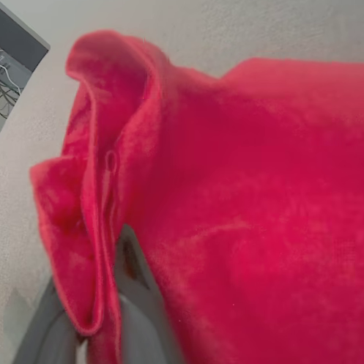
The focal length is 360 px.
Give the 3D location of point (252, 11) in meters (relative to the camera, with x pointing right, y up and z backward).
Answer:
(0.054, 0.134, -0.302)

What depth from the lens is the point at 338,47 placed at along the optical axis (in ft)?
0.75

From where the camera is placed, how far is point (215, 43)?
0.31 metres

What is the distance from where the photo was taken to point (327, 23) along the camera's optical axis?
245 millimetres

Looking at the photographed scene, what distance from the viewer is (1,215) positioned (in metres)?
0.41

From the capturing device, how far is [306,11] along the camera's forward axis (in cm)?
26.3

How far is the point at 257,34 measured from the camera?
0.931 feet

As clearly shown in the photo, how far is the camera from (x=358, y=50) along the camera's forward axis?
21.8cm

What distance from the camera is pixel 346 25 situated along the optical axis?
234 mm

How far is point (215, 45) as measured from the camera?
0.31 m

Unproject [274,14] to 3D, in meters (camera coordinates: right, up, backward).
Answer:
(0.066, 0.123, -0.284)

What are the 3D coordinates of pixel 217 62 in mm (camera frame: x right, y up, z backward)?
(27, 91, -288)
